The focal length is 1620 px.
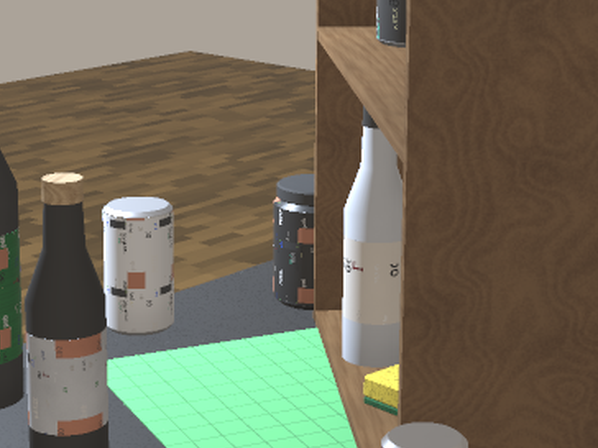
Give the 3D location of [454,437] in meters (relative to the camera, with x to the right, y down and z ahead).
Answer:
(0.094, 0.130, 0.986)

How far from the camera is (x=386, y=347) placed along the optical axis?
1440 millimetres

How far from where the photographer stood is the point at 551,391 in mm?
1080

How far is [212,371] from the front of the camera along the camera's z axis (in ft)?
4.799

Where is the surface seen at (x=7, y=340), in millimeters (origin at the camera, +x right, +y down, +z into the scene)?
(-243, 97, 1371)

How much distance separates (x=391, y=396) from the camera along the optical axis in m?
1.334

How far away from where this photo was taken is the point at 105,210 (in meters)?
1.539

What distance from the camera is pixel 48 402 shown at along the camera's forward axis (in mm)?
1222

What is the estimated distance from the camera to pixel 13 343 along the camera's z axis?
1.379 metres

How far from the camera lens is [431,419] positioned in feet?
3.532

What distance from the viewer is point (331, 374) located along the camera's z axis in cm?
145.5
